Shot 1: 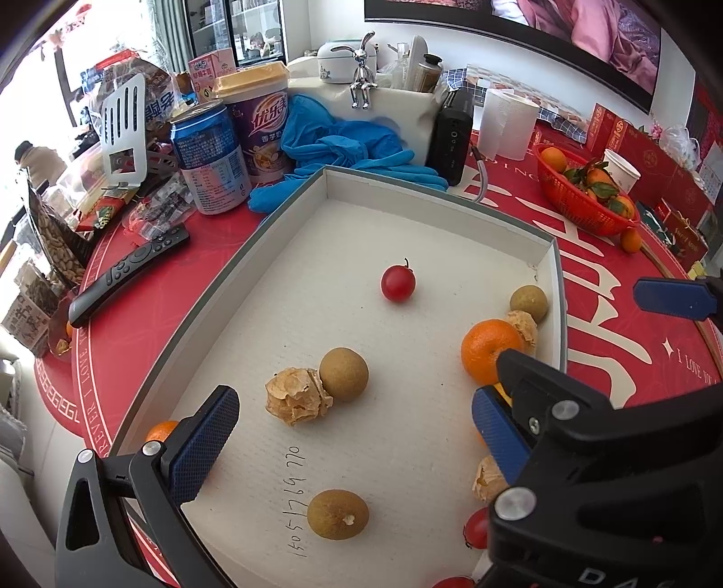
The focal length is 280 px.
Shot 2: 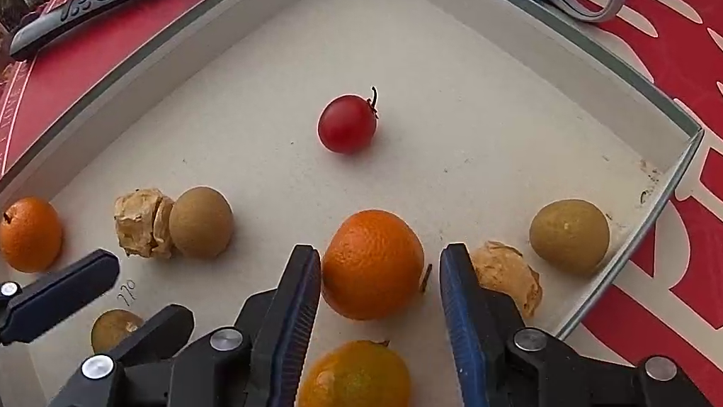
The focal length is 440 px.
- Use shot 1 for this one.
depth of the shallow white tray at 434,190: 0.195 m
